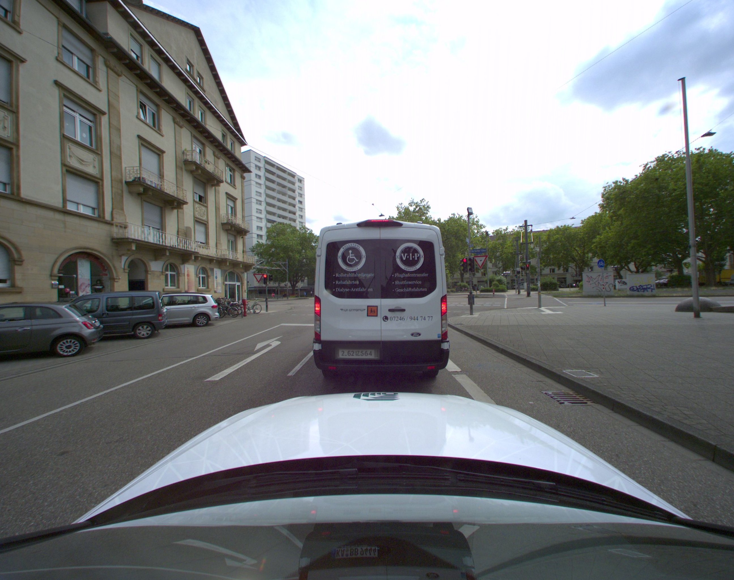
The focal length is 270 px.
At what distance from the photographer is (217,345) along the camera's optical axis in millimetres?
8556

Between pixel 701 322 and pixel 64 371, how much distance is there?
16683 millimetres

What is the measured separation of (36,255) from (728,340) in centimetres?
2294

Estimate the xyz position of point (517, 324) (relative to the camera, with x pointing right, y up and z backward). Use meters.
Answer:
(5.15, -1.25, -9.73)

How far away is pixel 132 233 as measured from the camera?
51.4 feet

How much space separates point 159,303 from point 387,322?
10789 millimetres

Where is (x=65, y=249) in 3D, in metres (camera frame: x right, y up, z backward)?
(-14.51, 1.81, -12.98)

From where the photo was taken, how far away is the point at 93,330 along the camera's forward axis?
7954mm

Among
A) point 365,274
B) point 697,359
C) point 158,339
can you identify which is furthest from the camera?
point 158,339

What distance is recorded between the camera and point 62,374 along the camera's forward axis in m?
6.11

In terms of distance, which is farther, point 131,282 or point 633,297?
point 633,297

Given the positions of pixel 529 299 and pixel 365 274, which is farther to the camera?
pixel 529 299

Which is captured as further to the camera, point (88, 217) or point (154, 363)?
point (88, 217)

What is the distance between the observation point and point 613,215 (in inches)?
2185

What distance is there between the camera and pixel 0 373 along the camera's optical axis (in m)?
6.18

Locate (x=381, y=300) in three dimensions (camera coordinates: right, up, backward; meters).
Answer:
(0.13, -0.17, -3.89)

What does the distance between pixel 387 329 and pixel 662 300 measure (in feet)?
83.2

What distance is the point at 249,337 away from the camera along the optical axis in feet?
32.1

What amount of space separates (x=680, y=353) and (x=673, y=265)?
78.5 metres

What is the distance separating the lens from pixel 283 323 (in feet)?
45.7

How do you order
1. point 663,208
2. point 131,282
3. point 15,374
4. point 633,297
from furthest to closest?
point 663,208 > point 633,297 > point 131,282 > point 15,374

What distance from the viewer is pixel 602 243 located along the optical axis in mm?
49436

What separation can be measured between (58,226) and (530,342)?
19.8 m
